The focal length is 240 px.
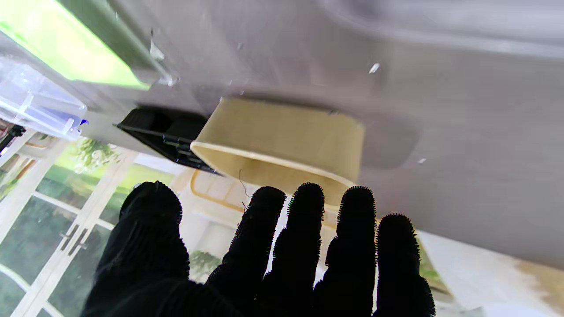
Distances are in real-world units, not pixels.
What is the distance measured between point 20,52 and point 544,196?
61.3cm

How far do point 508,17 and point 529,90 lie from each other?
2.00 inches

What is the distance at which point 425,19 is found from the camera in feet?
0.362

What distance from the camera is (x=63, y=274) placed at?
1.788 ft

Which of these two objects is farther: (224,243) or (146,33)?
(224,243)

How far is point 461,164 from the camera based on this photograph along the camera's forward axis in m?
0.213

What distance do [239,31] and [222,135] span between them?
80 mm

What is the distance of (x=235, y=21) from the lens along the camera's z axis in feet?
0.493

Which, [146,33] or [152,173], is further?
[152,173]

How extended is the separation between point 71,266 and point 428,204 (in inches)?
29.05

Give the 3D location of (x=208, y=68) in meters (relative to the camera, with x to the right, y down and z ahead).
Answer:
(-0.057, -0.086, 0.205)

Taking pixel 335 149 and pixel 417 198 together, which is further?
pixel 417 198

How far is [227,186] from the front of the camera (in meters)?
0.574

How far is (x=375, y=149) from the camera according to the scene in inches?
9.50

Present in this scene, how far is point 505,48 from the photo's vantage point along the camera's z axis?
109 millimetres

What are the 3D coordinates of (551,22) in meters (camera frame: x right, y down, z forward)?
(0.111, -0.059, 0.094)

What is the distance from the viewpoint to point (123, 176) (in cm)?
63.5
